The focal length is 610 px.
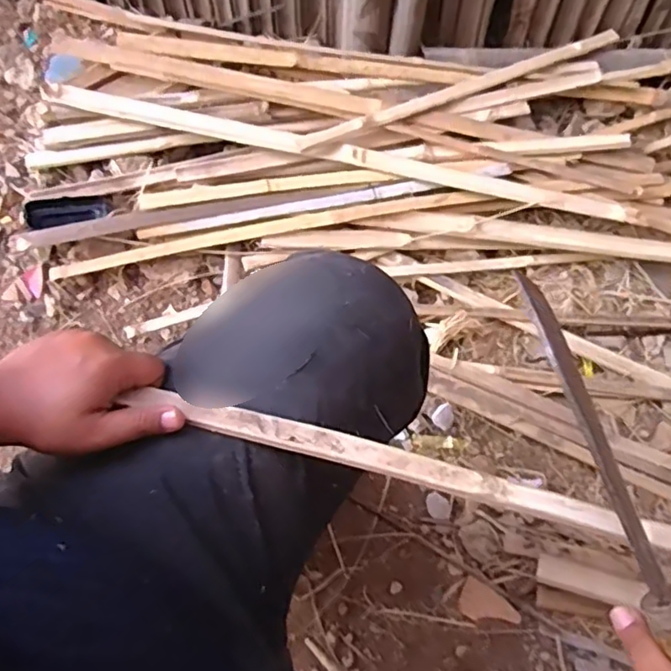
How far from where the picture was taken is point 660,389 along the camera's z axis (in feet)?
2.789

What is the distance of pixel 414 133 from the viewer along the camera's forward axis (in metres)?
0.925

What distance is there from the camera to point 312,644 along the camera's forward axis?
0.751 meters

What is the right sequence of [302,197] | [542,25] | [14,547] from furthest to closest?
1. [542,25]
2. [302,197]
3. [14,547]

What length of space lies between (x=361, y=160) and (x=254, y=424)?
55.5 centimetres

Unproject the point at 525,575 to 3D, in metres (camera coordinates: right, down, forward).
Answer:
(0.241, 0.305, 0.776)

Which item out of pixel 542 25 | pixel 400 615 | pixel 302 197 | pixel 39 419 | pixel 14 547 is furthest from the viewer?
pixel 542 25

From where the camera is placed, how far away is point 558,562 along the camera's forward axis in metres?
0.747

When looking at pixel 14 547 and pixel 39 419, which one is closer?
pixel 14 547

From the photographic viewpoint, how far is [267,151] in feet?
2.945

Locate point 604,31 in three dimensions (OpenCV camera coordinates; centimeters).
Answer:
(43.8, -49.4, 99.4)

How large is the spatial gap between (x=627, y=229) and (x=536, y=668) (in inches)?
25.27

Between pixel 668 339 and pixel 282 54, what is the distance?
0.730m

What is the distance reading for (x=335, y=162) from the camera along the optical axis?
2.902 feet

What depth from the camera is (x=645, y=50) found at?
3.320 feet

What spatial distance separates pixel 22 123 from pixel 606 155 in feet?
2.915

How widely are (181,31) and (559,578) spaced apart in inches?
37.45

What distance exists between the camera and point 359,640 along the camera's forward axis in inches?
29.89

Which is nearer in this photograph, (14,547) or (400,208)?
(14,547)

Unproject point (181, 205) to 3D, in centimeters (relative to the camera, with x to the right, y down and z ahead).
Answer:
(-22.1, -18.6, 87.5)

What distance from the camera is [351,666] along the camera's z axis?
0.747 m

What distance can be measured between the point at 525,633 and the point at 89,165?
88.5 centimetres
